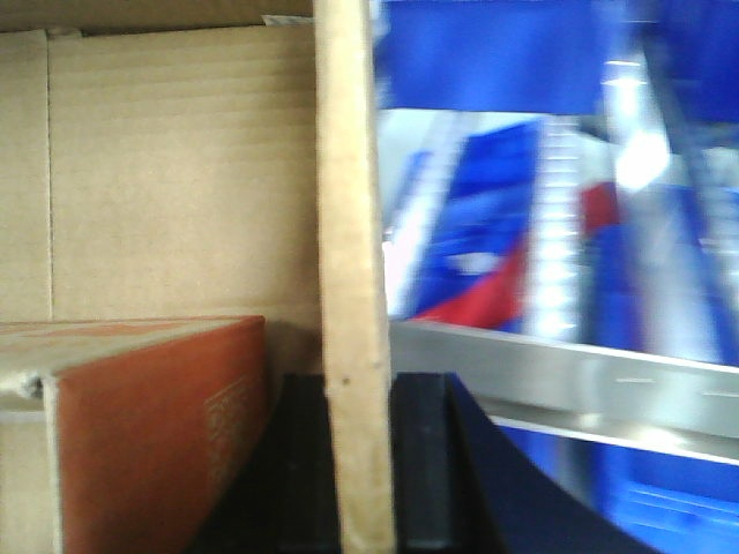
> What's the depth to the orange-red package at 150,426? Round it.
About 5 inches.
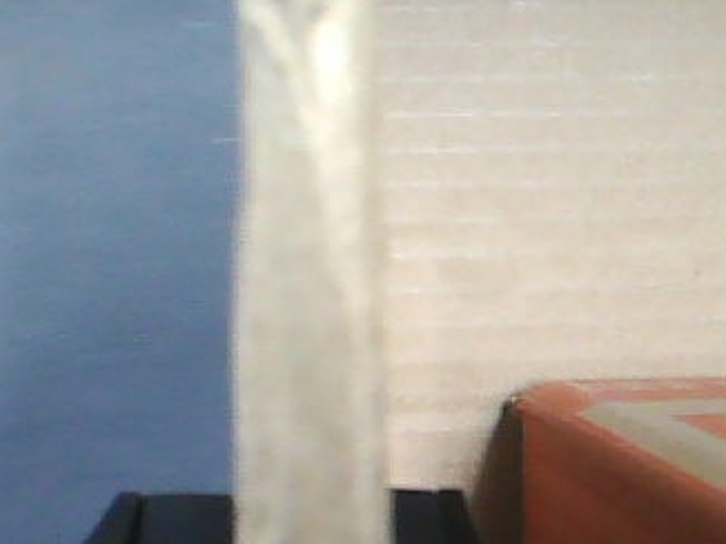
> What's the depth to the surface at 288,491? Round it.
About 3 inches.
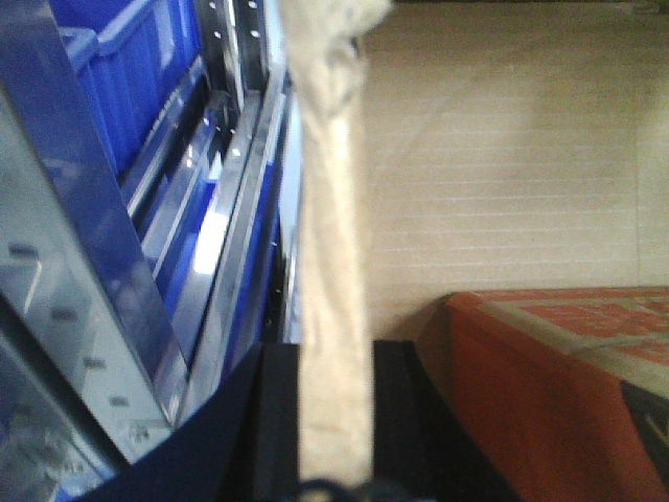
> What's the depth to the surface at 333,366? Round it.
About 3 inches.
